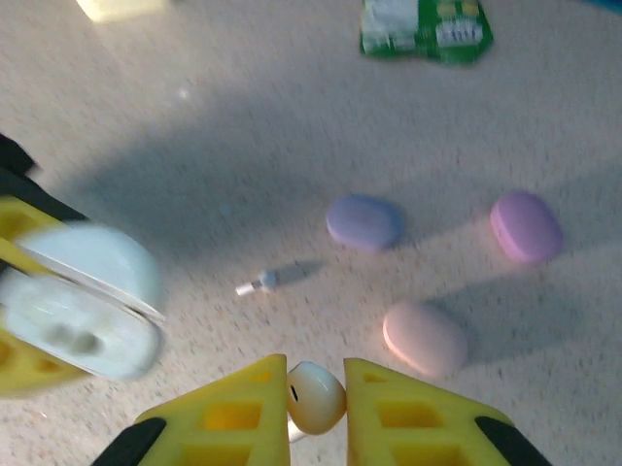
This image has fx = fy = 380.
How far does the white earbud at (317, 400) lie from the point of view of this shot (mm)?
It's about 86 mm away.
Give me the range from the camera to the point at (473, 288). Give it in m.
0.298 m.
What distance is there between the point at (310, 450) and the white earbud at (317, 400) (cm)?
Around 20.6 cm, point to point.
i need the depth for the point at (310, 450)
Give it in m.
The point at (310, 450) sits about 0.260 m away.
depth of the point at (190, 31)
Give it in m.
The depth is 0.432 m.
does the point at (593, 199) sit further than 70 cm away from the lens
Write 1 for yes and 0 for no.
0
